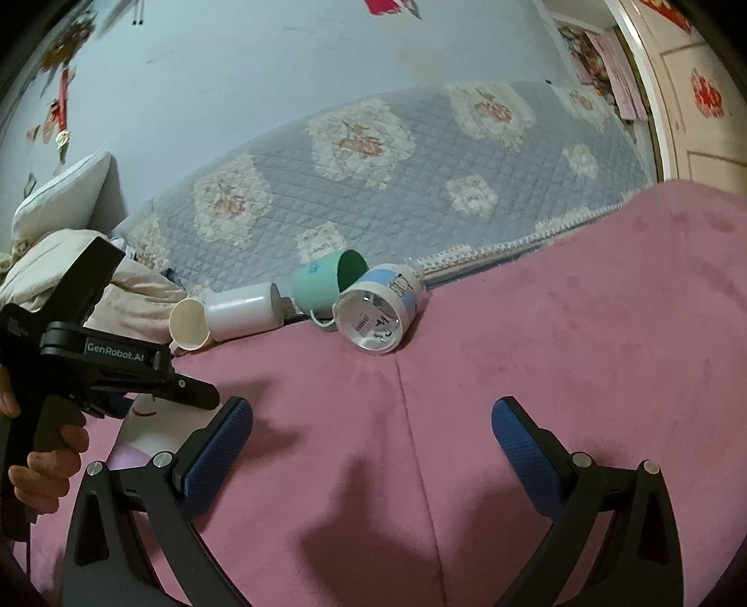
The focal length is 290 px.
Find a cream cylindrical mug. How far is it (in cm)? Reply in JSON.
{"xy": [245, 310], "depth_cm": 39.3}
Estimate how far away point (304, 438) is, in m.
0.207
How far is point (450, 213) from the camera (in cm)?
47.6
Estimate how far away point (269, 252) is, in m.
0.521
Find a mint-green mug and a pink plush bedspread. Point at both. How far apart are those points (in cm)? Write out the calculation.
Mint-green mug: at (322, 279), depth ≈ 36.3 cm
Pink plush bedspread: at (372, 487), depth ≈ 15.9 cm
Difference in the image plane ≈ 16.8 cm
Depth difference = 36.3 − 15.9 = 20.4 cm
Distance = √(difference in the image plane² + depth difference²) = √(16.8² + 20.4²) = 26.4 cm
